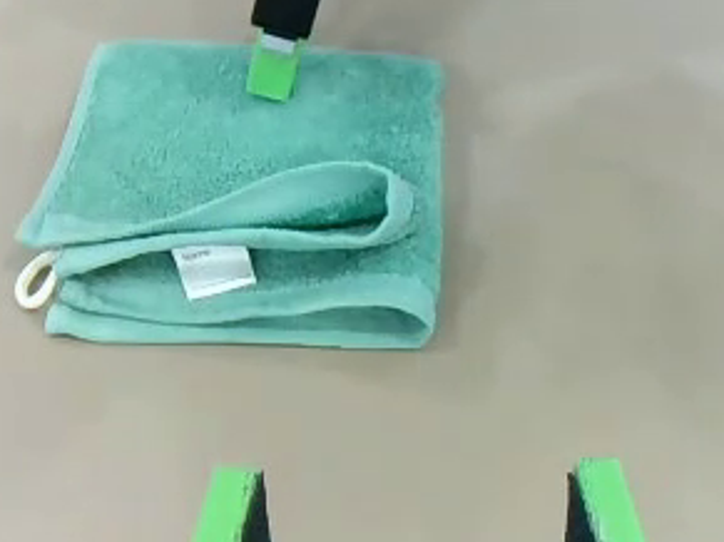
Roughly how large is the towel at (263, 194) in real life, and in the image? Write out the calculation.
Physical span: about 19.2 cm
Endpoints: (44, 190), (442, 199)
Apparent span = sqrt((442 - 44)^2 + (199 - 190)^2) = 398 px
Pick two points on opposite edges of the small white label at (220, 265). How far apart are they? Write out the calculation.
Physical span: about 3.2 cm
Endpoints: (181, 276), (248, 258)
Apparent span = sqrt((248 - 181)^2 + (276 - 258)^2) = 69 px
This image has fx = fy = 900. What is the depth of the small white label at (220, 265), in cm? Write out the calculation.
Depth = focal length * physical span / apparent span = 900 * 3.2 / 69 = 41.7 cm
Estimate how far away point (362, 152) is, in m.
0.44
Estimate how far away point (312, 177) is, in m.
0.40
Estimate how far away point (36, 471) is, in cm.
33.6
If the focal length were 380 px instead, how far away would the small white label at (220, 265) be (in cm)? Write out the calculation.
Depth = focal length * physical span / apparent span = 380 * 3.2 / 69 = 17.6 cm
